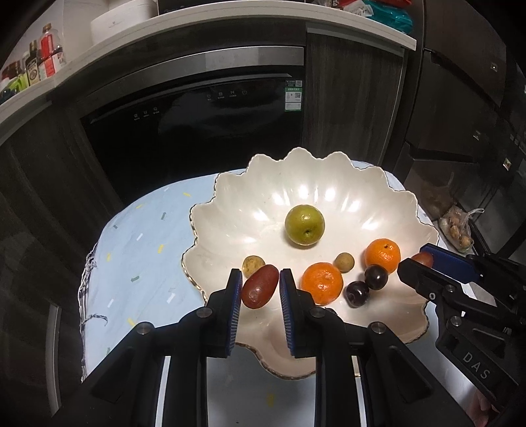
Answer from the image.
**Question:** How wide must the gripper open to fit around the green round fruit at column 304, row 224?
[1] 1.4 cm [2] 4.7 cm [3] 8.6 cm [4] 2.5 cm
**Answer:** 2

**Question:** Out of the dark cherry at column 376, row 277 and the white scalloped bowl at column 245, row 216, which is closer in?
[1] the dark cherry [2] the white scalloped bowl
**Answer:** 1

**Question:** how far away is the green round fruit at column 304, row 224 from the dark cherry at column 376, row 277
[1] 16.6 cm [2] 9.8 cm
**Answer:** 2

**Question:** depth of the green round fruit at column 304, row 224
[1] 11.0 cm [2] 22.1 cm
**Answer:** 2

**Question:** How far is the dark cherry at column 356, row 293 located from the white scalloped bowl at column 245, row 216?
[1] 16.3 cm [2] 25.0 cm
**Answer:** 1

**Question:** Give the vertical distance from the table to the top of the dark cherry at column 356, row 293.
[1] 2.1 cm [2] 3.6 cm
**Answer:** 2

